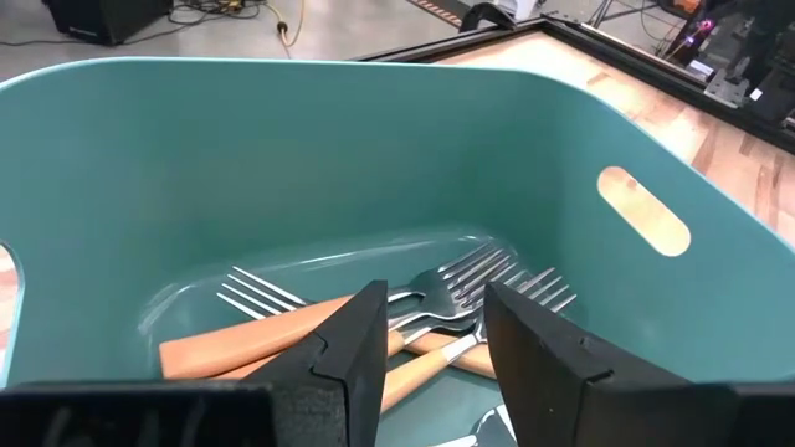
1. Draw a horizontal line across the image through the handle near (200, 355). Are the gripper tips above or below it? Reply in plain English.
In the image, the gripper tips are above the handle near (200, 355).
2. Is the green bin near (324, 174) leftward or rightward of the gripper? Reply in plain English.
For the green bin, it's left.
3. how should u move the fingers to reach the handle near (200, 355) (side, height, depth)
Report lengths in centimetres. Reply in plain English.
Looks like 10.8 cm left, 6.9 cm down and 6.4 cm forward.
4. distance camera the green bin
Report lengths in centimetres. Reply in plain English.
It's roughly 25.3 cm from the lens.
